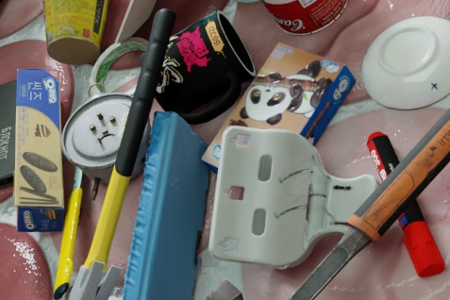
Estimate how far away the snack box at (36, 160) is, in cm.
102.5
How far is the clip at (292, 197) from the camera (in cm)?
79.1
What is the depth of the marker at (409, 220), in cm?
75.9
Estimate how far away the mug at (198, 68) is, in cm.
92.7
